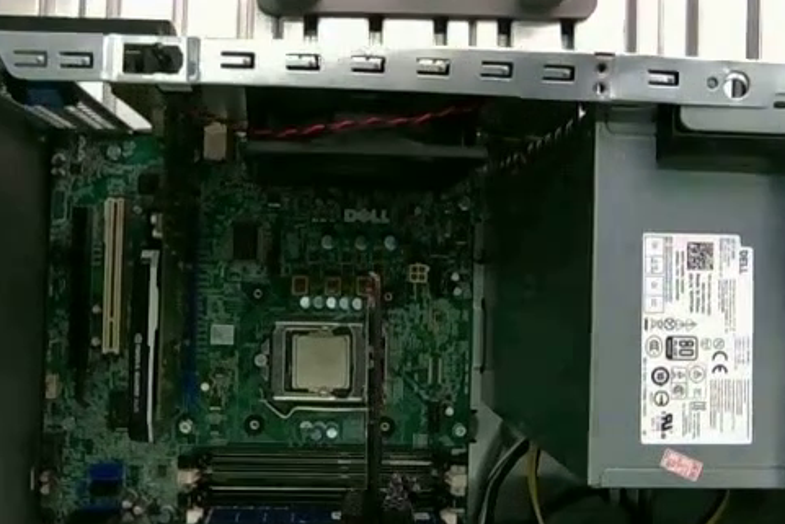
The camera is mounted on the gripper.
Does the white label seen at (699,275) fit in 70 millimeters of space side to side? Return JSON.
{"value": true}
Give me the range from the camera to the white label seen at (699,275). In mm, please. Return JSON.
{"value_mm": 237}
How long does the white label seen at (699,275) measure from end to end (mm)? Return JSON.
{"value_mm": 77}
